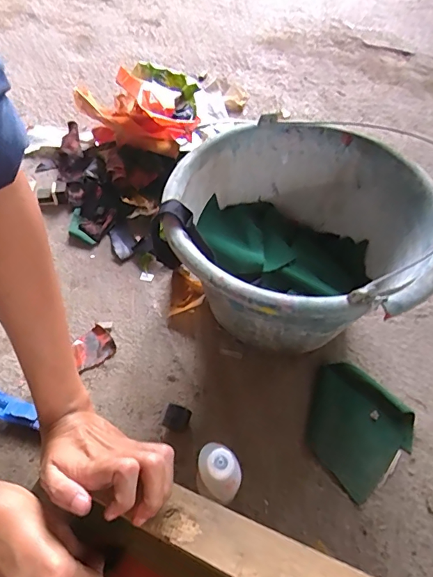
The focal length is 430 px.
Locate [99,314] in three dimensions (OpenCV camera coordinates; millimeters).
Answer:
(-137, 30, 493)

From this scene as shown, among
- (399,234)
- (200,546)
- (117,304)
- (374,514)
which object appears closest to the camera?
(200,546)

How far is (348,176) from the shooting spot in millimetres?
482

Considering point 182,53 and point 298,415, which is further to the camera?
point 182,53

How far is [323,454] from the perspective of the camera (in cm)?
42.0

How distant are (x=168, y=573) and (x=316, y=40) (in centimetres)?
92.0

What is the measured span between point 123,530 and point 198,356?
7.25 inches

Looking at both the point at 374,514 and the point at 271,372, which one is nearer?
the point at 374,514

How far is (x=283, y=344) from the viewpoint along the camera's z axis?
17.16 inches

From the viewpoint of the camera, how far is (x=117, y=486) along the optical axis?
0.28m

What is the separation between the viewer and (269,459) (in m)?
0.41

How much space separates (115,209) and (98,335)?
0.19m

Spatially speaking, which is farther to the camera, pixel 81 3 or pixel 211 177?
pixel 81 3

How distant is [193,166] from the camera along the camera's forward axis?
0.42 m

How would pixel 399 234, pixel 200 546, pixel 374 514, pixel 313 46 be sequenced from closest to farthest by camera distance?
pixel 200 546, pixel 374 514, pixel 399 234, pixel 313 46

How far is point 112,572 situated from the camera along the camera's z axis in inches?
12.54

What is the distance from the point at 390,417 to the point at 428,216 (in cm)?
19.7

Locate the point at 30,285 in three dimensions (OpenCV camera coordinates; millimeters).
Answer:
(-139, -2, 310)

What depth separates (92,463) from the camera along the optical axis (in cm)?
30.4

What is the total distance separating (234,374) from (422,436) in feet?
0.63

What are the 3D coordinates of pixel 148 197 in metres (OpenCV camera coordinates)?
(-0.092, -0.122, 0.569)

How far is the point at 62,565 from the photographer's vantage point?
273 mm

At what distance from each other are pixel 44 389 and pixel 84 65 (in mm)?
685
